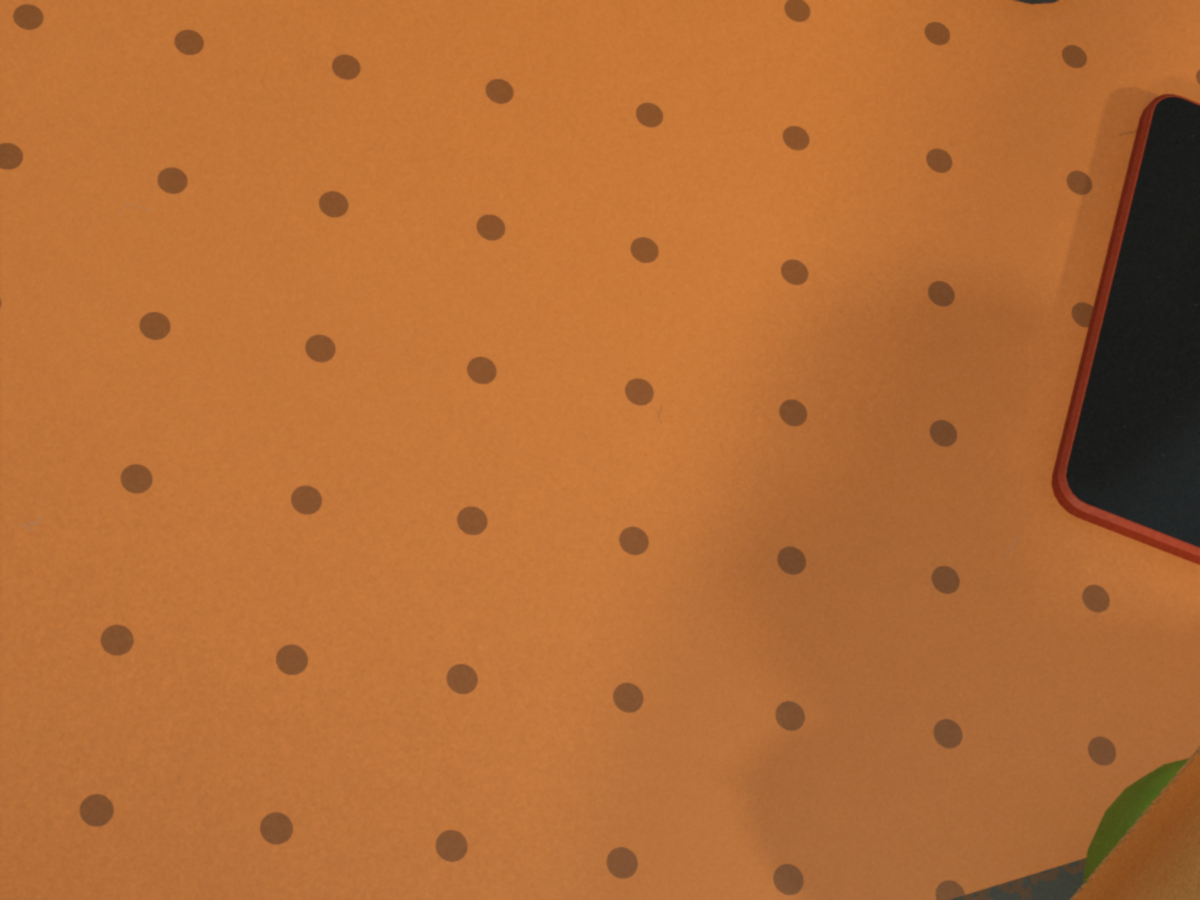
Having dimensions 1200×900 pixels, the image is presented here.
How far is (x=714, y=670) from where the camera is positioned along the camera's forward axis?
29.30 inches

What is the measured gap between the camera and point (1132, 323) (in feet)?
2.67

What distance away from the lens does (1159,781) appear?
0.71m

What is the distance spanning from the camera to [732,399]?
779mm

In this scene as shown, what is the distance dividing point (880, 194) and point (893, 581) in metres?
0.13

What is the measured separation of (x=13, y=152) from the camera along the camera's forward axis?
756 millimetres

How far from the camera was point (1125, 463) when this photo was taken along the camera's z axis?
2.601ft

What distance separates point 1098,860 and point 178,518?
10.58 inches

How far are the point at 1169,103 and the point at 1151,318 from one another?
80 mm

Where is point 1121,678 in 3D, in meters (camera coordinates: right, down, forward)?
(0.154, 0.068, 0.773)

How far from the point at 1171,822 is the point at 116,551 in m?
0.52

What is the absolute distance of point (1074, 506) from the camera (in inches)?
30.90

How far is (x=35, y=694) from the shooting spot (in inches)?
27.41

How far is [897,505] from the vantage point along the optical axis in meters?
0.78

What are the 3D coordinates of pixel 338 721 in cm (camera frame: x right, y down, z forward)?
(-7.1, 7.4, 71.3)

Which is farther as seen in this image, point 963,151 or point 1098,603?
point 963,151

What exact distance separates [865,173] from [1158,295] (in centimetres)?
9.9

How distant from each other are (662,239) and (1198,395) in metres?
0.17

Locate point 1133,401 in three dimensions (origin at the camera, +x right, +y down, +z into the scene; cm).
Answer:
(16.4, -1.5, 80.2)
